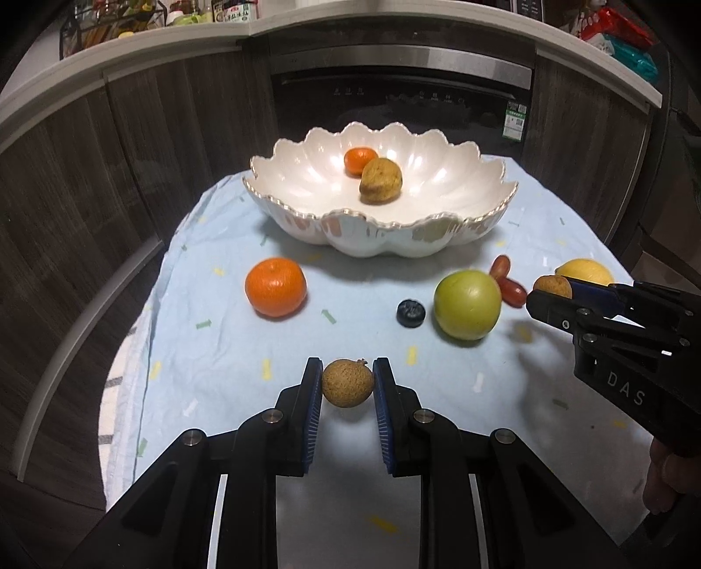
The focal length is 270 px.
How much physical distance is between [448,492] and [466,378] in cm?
12.5

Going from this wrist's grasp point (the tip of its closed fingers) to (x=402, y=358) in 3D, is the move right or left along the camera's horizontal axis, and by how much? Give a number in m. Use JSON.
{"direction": "right", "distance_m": 0.037}

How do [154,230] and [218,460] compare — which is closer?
[218,460]

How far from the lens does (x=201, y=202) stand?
0.332m

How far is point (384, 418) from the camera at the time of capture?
0.261 ft

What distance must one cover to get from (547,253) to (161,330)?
0.391 metres

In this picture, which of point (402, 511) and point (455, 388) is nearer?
point (402, 511)

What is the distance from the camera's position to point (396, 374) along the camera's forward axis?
165 millimetres

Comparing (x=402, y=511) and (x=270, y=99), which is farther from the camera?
(x=270, y=99)

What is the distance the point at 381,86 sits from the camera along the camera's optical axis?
43.7cm

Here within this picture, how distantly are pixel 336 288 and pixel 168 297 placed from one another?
15.9 cm

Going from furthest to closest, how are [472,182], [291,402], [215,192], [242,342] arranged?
[215,192] → [472,182] → [242,342] → [291,402]

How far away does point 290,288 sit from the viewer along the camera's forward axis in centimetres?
18.5

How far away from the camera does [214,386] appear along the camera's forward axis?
0.524 feet

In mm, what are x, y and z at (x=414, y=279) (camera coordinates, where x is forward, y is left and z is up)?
(221, -56, 15)

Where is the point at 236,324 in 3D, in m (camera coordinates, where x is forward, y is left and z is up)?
(0.195, 0.085, -0.020)

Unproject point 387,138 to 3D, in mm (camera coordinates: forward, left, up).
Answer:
(345, -60, 236)

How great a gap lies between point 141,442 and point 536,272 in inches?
14.27

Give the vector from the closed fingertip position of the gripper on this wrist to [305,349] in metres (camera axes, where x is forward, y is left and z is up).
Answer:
(0.050, 0.028, -0.001)

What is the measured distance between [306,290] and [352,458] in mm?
122

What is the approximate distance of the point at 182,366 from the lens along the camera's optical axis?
16.8 centimetres

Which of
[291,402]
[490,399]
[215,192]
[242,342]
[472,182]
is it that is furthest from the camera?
[215,192]

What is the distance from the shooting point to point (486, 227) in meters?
0.194

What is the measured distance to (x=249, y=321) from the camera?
198 millimetres

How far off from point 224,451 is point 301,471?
2.3 cm

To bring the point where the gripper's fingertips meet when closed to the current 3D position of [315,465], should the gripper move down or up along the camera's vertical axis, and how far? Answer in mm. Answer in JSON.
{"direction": "down", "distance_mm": 58}

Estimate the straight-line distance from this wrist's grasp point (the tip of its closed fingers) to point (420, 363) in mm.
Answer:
63
